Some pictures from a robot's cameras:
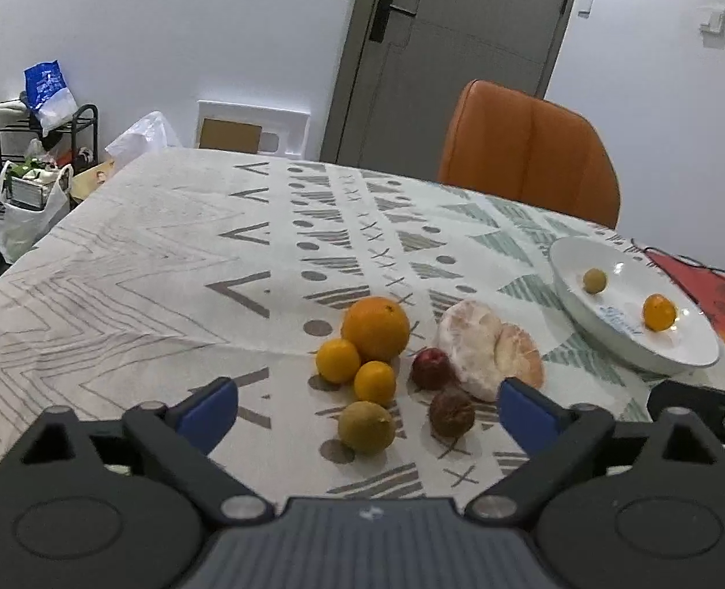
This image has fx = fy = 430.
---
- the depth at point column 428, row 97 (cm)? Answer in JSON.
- {"value_cm": 159}
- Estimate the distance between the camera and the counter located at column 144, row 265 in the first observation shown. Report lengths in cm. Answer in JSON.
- {"value_cm": 27}
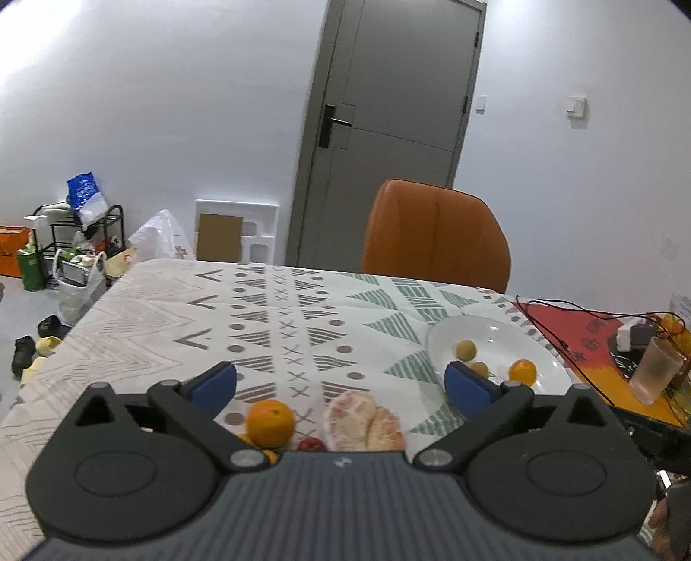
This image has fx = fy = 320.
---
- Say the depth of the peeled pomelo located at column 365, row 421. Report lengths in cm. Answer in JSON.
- {"value_cm": 27}
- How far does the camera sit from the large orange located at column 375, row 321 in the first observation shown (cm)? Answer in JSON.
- {"value_cm": 24}
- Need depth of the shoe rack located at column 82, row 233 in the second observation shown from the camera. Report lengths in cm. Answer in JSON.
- {"value_cm": 132}
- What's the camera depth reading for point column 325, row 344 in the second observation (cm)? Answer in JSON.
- {"value_cm": 37}
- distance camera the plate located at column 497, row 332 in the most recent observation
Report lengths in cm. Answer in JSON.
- {"value_cm": 41}
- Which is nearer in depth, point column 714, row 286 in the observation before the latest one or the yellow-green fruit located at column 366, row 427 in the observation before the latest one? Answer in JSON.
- {"value": "yellow-green fruit located at column 366, row 427 in the observation before the latest one"}
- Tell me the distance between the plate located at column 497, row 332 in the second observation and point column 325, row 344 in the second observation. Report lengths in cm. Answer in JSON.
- {"value_cm": 24}
